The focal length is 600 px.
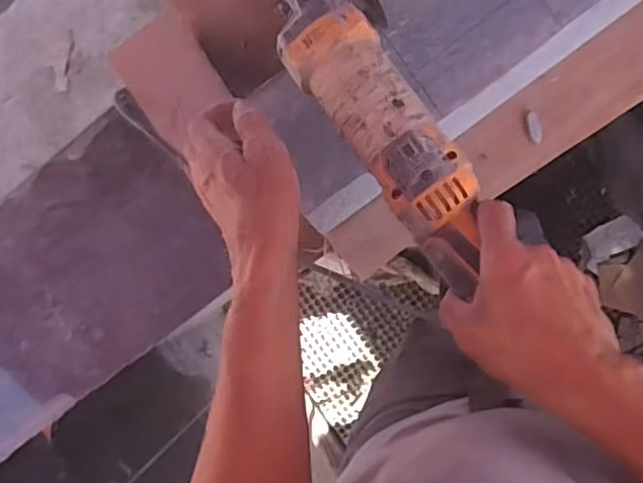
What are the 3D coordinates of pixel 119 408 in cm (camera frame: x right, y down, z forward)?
(-32.4, 27.0, 104.6)

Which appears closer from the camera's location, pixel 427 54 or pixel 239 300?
pixel 239 300

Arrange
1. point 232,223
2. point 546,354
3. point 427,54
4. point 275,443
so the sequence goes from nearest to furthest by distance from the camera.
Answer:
point 546,354
point 275,443
point 232,223
point 427,54

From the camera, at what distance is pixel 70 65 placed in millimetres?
1124

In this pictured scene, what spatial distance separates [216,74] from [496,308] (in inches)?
14.19

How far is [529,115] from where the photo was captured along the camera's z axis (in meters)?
0.52

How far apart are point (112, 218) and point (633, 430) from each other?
51.7 cm

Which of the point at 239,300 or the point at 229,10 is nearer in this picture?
the point at 239,300

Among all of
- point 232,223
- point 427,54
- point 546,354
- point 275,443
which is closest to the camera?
point 546,354

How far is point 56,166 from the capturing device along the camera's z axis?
25.83 inches

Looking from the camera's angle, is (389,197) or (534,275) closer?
(534,275)

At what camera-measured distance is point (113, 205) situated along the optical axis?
2.110 ft

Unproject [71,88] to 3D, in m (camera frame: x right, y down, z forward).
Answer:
(-0.441, -0.275, 1.118)

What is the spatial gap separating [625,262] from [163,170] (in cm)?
144.7

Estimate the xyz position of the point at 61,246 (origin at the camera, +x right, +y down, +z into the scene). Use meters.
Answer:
(-0.267, 0.004, 0.662)

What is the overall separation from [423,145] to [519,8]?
186 millimetres

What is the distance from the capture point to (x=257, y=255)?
0.42 metres

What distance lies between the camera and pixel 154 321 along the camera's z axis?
0.64 m

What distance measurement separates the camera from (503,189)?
1.724 ft

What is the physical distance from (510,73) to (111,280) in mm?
446

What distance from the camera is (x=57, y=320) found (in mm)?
677

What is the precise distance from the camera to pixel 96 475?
996 millimetres

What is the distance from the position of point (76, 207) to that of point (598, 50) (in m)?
0.54
